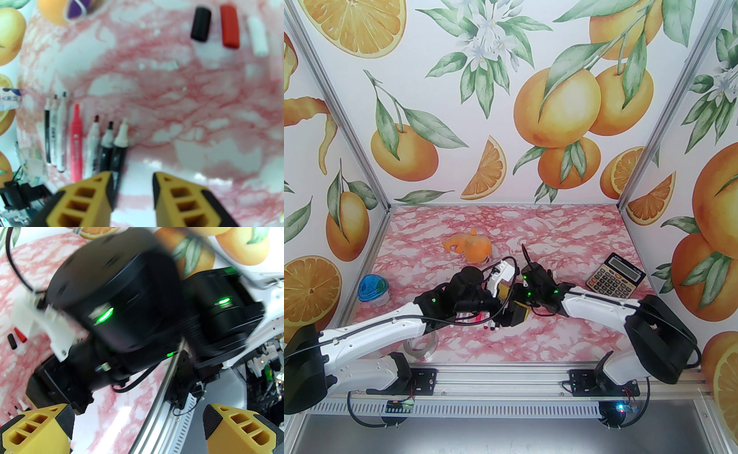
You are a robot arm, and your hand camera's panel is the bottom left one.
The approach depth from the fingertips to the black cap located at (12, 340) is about 13.6 cm.
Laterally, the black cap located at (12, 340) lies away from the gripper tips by 23.2 cm left.
